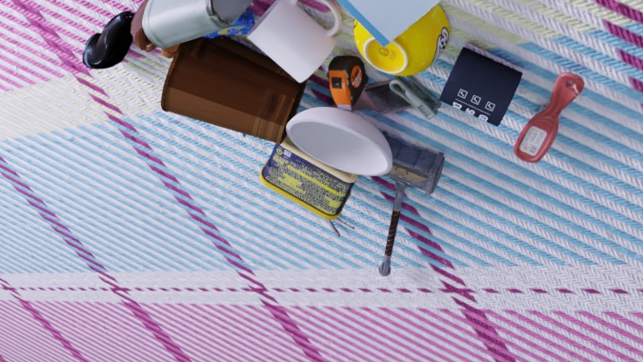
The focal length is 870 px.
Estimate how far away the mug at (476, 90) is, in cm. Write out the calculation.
Edges: (450, 71), (513, 98)
Real size parallel to the image plane ≈ 8.3 cm
Apparent size = √((513 − 450)² + (98 − 71)²) = 69 px
Depth = focal length × real size ÷ apparent size = 870 × 8.3 ÷ 69 = 104.7 cm
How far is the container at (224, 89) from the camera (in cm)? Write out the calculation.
Edges: (169, 68), (299, 106)
Real size parallel to the image plane ≈ 18.7 cm
Apparent size = √((299 − 169)² + (106 − 68)²) = 135 px
Depth = focal length × real size ÷ apparent size = 870 × 18.7 ÷ 135 = 120.5 cm
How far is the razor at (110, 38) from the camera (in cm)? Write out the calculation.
Edges: (82, 60), (134, 14)
Real size parallel to the image plane ≈ 10.3 cm
Apparent size = √((134 − 82)² + (60 − 14)²) = 69 px
Depth = focal length × real size ÷ apparent size = 870 × 10.3 ÷ 69 = 129.9 cm
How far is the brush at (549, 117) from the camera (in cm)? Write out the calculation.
Edges: (576, 74), (522, 160)
Real size parallel to the image plane ≈ 12.4 cm
Apparent size = √((576 − 522)² + (160 − 74)²) = 102 px
Depth = focal length × real size ÷ apparent size = 870 × 12.4 ÷ 102 = 105.8 cm
